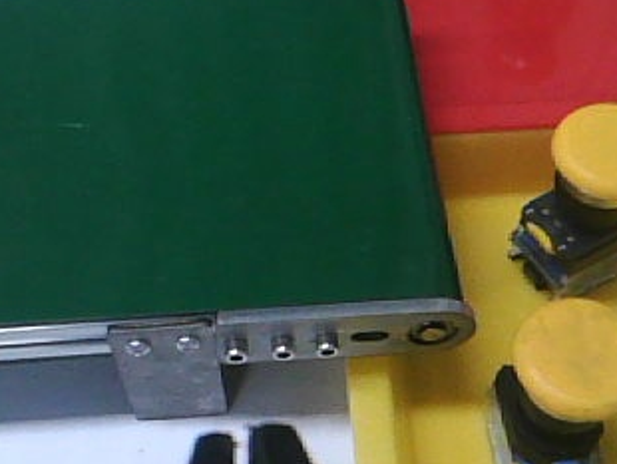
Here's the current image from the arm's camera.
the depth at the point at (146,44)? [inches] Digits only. 14.2
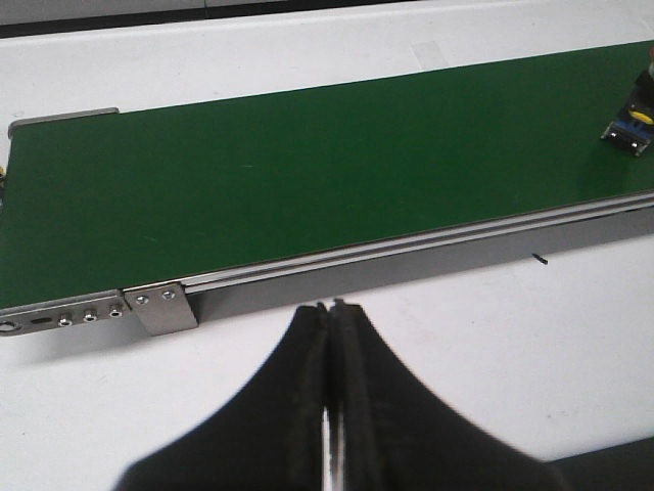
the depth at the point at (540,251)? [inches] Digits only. 16.0
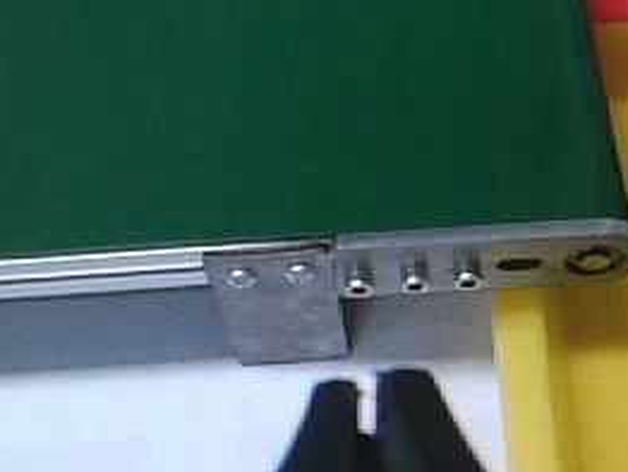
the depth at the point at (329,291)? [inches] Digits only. 12.6
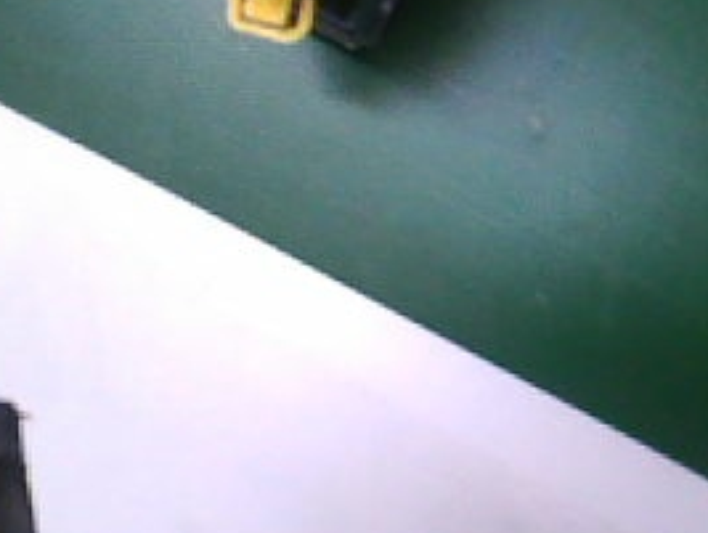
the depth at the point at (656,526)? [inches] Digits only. 11.0
